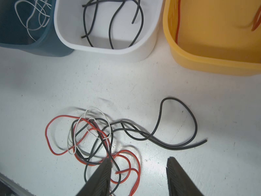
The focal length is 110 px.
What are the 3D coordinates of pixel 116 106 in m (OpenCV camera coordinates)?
(-0.026, 0.016, 0.212)

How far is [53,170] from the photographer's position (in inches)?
9.58

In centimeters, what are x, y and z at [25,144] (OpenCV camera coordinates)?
(-25.7, 10.7, 27.4)

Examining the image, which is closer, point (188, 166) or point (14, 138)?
point (188, 166)

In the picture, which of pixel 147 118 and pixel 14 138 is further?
pixel 14 138

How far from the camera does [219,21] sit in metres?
0.172

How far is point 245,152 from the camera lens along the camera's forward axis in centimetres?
14.2

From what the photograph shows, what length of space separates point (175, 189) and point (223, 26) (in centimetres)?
22.5

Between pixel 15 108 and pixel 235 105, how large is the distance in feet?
1.534

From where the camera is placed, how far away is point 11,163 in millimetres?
284

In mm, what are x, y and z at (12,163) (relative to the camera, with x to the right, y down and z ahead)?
(-295, 153, 283)

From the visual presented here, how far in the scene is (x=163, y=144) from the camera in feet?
0.581

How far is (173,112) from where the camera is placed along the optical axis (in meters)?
0.179

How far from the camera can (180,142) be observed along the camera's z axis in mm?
170

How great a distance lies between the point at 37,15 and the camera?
28.8 cm

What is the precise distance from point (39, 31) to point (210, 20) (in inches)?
14.91

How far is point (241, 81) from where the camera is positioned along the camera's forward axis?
0.502 feet

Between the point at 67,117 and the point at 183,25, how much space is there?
0.283m

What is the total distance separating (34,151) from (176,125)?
12.71 inches

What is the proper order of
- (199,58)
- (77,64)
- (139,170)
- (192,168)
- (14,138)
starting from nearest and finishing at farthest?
(199,58), (192,168), (139,170), (77,64), (14,138)

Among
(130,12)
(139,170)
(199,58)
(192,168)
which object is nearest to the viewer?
(199,58)

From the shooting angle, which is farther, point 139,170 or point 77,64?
point 77,64

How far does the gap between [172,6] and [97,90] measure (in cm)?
17.6
